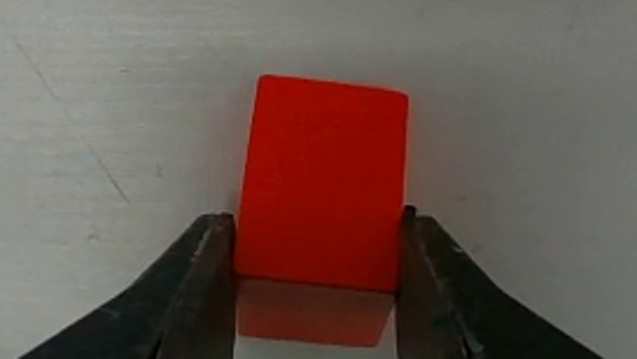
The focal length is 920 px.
Side to side, the width of the red block @ (x=325, y=169) is about 2.4 cm.
